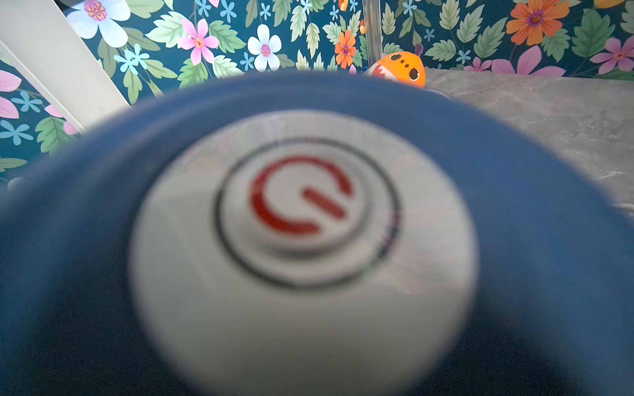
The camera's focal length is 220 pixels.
Which would the camera see as farther away: the point at (x=133, y=58) or the point at (x=394, y=25)? -> point at (x=394, y=25)
Next: depth of the point at (x=152, y=29) minus depth of the point at (x=73, y=117). Give it in cm. -> 12.8
Work out how far the point at (x=561, y=94) is from the camera's viewpoint. Give it in cm. -> 39.5
Please determine how far apart the point at (x=142, y=86) and the point at (x=394, y=25) are. Give it in cm. -> 64.8
